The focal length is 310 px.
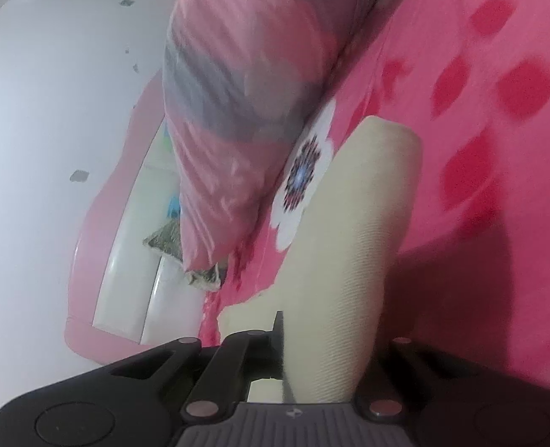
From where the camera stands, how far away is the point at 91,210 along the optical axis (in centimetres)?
106.9

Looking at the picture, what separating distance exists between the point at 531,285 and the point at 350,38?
0.452 meters

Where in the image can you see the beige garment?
(352, 248)

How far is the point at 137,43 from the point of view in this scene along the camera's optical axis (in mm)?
1383

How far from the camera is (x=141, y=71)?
134.2 centimetres

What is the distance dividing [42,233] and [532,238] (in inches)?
54.85

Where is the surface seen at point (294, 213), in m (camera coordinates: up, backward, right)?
(0.016, -0.494, 0.030)

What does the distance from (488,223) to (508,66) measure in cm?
10.7

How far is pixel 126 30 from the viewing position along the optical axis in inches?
54.80

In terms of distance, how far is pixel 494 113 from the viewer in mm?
151

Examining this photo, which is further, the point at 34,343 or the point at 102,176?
the point at 102,176

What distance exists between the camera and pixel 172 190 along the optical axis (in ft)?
3.744

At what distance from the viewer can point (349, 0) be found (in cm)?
34.7

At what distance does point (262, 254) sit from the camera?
0.600 metres

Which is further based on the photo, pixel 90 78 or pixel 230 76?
pixel 90 78

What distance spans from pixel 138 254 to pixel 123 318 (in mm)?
231

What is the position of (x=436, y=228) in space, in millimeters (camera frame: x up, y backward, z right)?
(-2, -179, 100)

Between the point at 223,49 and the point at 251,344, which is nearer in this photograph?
the point at 251,344
